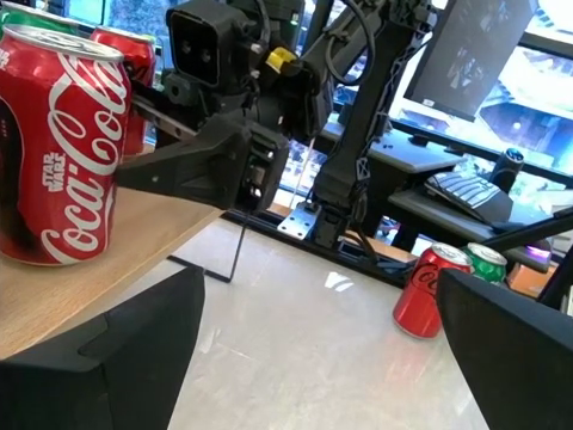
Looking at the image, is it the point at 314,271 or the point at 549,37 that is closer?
the point at 314,271

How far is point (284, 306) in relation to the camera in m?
0.509

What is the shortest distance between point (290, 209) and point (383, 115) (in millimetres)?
291

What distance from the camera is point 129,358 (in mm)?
66

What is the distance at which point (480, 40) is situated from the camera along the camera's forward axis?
91.9 cm

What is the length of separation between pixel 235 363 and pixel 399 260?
1.344 ft

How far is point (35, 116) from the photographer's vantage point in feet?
0.557

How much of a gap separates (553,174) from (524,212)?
2.461 meters

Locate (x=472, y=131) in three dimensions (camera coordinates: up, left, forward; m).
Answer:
(0.678, -1.516, 3.210)

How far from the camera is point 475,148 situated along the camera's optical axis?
315.5 cm

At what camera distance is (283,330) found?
1.518ft

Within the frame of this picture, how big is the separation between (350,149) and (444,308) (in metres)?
0.512

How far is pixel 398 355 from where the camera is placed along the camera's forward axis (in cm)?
48.5

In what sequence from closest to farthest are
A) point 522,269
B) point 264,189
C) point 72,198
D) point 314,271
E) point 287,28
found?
point 72,198 → point 264,189 → point 287,28 → point 314,271 → point 522,269

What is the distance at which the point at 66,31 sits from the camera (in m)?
0.294

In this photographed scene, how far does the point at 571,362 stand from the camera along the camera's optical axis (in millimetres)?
62

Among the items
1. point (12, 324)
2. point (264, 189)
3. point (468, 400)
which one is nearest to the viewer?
point (12, 324)

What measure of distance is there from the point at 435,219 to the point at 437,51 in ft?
1.159

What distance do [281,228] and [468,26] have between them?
0.600 metres

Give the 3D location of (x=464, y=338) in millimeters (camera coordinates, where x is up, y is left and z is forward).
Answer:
(-29, -42, 91)

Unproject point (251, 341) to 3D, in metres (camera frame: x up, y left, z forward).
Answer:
(-0.141, 0.040, 0.431)

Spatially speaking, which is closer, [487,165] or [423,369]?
[423,369]
